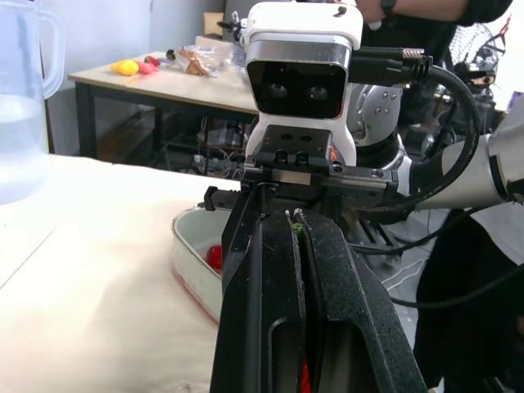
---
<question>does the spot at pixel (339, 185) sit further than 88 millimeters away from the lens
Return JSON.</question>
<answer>{"estimate": true}</answer>
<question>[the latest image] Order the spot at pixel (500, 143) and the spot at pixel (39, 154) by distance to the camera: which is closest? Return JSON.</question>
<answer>{"estimate": "spot at pixel (500, 143)"}</answer>
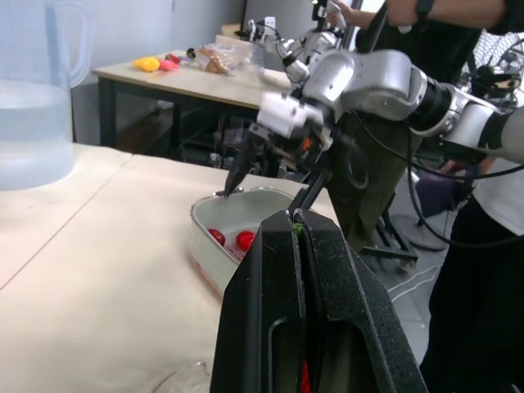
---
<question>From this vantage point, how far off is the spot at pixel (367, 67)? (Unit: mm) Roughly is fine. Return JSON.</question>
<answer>{"estimate_mm": 327}</answer>
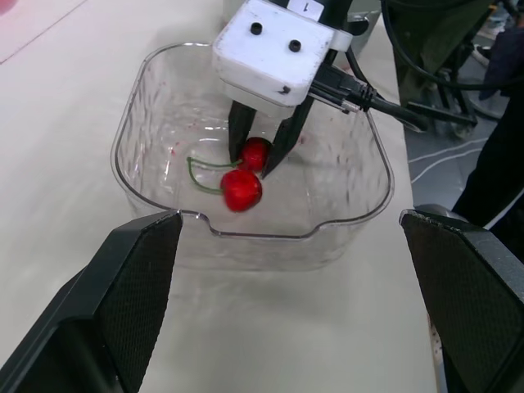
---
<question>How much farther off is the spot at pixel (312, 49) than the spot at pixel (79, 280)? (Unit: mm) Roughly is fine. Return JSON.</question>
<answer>{"estimate_mm": 80}</answer>
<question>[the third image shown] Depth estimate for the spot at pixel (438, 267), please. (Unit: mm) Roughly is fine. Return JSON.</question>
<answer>{"estimate_mm": 81}</answer>
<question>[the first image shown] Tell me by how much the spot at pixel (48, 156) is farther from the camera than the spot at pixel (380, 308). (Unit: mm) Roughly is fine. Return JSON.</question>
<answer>{"estimate_mm": 461}</answer>
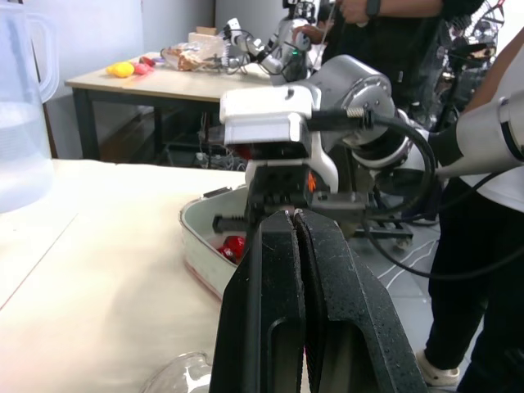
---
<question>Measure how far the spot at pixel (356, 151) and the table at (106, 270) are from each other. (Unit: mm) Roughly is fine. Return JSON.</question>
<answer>{"estimate_mm": 311}</answer>
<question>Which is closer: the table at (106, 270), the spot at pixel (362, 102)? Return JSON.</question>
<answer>{"estimate": "spot at pixel (362, 102)"}</answer>
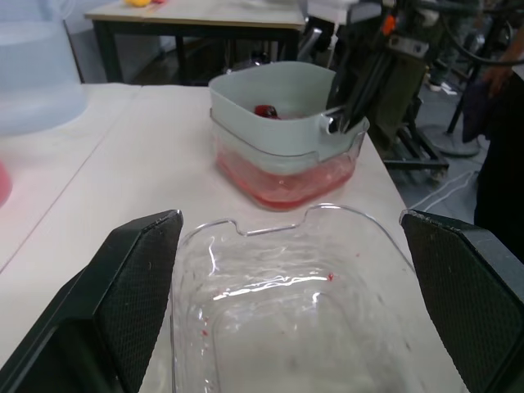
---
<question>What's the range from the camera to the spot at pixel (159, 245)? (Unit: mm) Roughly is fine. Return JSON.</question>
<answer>{"estimate_mm": 80}</answer>
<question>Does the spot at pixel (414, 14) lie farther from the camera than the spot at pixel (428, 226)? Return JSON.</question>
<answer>{"estimate": true}</answer>
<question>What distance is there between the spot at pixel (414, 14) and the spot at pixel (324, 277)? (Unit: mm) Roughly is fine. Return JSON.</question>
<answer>{"estimate_mm": 217}</answer>
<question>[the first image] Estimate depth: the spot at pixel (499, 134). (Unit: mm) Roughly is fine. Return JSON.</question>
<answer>{"estimate_mm": 276}</answer>
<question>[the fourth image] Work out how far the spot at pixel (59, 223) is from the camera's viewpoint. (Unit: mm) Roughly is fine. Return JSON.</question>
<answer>{"estimate_mm": 445}</answer>
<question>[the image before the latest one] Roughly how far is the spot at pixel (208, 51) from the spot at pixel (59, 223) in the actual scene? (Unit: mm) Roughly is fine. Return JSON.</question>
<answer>{"estimate_mm": 1241}</answer>
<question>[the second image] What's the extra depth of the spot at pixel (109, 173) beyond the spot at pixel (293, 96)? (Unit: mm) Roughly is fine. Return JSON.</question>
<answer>{"estimate_mm": 207}</answer>
